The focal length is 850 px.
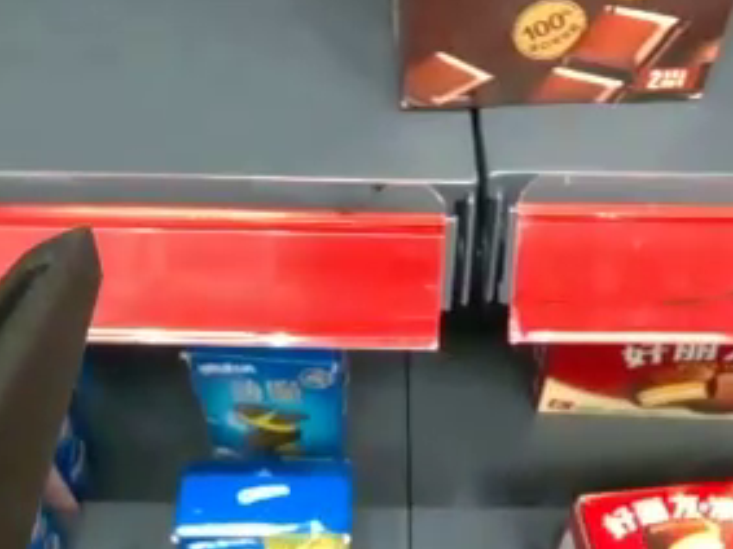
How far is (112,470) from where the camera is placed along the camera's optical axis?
0.642 meters

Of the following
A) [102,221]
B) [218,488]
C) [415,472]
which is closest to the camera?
[102,221]

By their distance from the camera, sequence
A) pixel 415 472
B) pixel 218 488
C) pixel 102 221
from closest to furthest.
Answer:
pixel 102 221 < pixel 218 488 < pixel 415 472

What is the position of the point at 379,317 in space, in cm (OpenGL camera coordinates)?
(0.4, -1.3, -25.3)

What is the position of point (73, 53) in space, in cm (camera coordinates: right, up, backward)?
(-9.7, 7.3, -27.8)

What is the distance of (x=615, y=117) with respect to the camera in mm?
258

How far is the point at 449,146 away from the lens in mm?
250

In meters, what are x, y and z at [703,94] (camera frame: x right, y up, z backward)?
(0.104, 0.056, -0.260)

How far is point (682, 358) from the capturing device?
622mm

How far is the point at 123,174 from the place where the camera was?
0.795ft

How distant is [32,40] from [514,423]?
0.492 meters

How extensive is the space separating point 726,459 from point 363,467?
0.282 metres

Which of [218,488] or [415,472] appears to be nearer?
[218,488]

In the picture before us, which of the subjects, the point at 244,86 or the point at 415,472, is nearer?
the point at 244,86

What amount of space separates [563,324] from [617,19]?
90 millimetres

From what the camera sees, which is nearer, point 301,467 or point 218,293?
point 218,293

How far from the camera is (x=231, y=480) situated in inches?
19.49

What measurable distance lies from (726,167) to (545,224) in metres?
0.058

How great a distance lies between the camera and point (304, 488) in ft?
1.614

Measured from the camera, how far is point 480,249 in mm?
248

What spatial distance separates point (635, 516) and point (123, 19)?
41.8 cm

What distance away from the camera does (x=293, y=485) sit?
49.3cm
